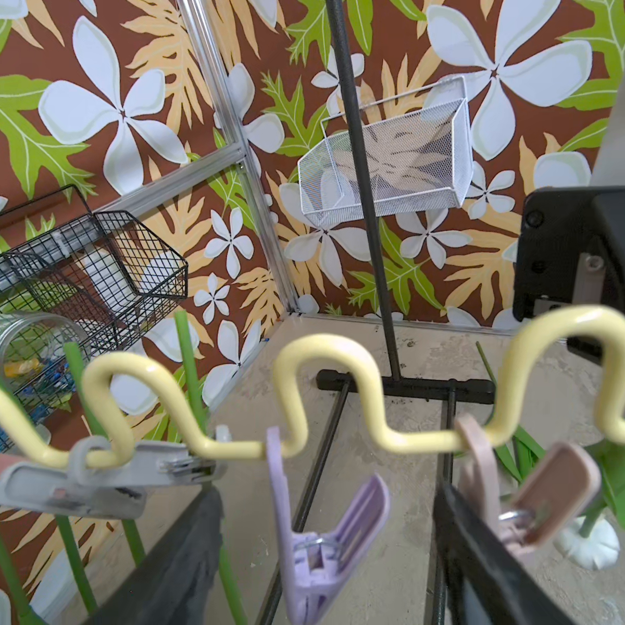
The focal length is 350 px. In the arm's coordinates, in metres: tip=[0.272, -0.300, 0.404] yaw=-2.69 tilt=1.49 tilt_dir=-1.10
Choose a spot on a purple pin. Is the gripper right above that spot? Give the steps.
Purple pin: pixel (323, 541)
Where the gripper would land: (339, 522)
Error right in the picture: about -0.003 m
Error up in the picture: about -0.009 m
Picture right, in the arm's axes = (cos(yaw), sin(yaw)) = (cos(-2.69), sin(-2.69)) = (-0.900, -0.436)
Picture up, in the arm's axes = (-sin(yaw), cos(yaw)) = (0.436, -0.900)
Move = error right * picture right + error up * picture up = -0.003 * (-0.900, -0.436) + (-0.009) * (0.436, -0.900) = (-0.001, 0.009) m
Goal = tip + move = (0.272, -0.300) + (-0.001, 0.009) = (0.271, -0.291) m
Distance to move = sqrt((-0.001)^2 + 0.009^2) = 0.009 m
Lined up (within 0.02 m)? 0.009 < 0.02, so yes
